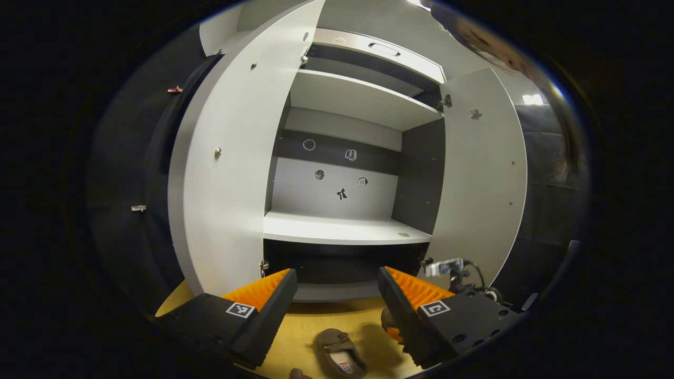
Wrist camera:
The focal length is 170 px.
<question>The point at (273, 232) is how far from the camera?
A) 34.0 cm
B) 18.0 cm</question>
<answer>A)</answer>
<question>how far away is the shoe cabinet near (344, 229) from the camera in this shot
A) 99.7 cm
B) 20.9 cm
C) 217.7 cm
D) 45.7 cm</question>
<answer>D)</answer>
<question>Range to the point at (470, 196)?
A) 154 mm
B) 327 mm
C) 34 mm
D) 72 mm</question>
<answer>B)</answer>
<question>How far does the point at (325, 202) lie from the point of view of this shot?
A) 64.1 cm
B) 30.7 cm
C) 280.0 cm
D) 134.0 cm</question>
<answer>A)</answer>
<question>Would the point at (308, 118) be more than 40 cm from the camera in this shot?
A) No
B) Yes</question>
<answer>B)</answer>
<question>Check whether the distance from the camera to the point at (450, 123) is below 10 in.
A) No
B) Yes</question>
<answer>A)</answer>
